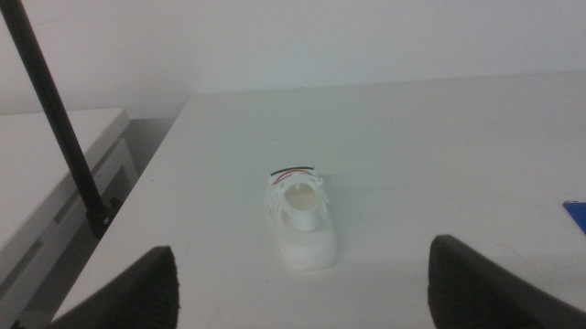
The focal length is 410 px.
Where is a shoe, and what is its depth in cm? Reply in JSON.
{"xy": [301, 219], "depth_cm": 32.2}
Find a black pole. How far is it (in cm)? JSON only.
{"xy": [59, 129], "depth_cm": 43.2}
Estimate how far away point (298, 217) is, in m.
0.32
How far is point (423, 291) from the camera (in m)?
0.30
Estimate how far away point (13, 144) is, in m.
0.56
